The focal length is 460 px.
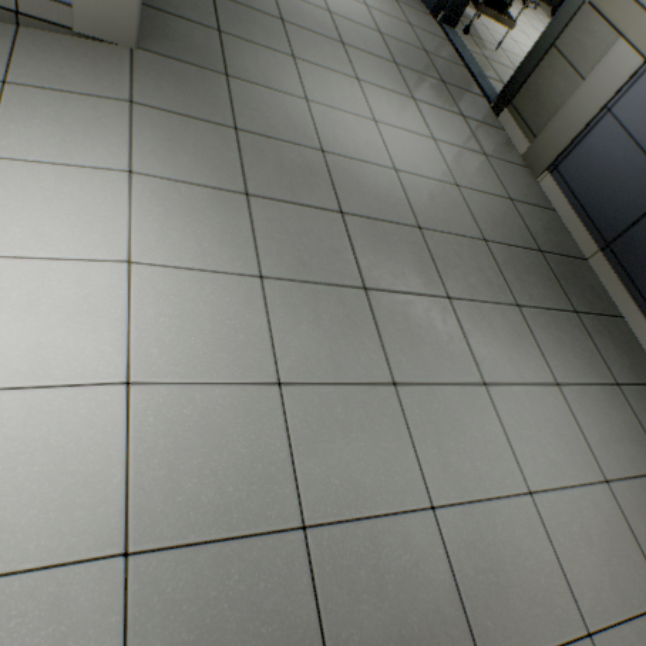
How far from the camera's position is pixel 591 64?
3.37 meters

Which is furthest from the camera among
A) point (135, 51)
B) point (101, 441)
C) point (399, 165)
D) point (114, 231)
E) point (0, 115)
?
point (399, 165)

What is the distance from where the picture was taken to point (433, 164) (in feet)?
10.3

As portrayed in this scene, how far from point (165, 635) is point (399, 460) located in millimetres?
910

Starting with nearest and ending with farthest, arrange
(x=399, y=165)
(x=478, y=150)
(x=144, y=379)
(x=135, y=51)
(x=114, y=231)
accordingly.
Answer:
(x=144, y=379) < (x=114, y=231) < (x=135, y=51) < (x=399, y=165) < (x=478, y=150)

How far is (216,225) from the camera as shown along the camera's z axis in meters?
1.99

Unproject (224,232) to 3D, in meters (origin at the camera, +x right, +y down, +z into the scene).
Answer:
(-0.42, -0.38, 1.98)

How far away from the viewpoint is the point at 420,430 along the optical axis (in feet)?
5.80

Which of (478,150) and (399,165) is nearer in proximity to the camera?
(399,165)

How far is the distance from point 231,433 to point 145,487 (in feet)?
0.98

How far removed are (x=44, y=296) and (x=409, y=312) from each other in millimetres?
1462

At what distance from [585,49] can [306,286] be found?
3.09 meters

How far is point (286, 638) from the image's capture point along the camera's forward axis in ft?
3.89

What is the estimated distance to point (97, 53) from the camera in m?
2.39

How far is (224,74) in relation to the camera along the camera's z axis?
2712 mm

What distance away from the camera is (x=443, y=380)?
1977mm

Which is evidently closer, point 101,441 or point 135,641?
point 135,641

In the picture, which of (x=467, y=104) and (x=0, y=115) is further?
(x=467, y=104)

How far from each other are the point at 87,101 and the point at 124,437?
1638 millimetres

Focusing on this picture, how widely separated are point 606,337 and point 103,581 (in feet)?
9.35

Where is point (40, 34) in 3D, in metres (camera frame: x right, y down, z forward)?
(-1.37, -1.40, 2.34)

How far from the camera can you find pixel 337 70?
337 cm

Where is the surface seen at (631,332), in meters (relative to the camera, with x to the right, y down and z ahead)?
(2.00, 0.07, 2.89)
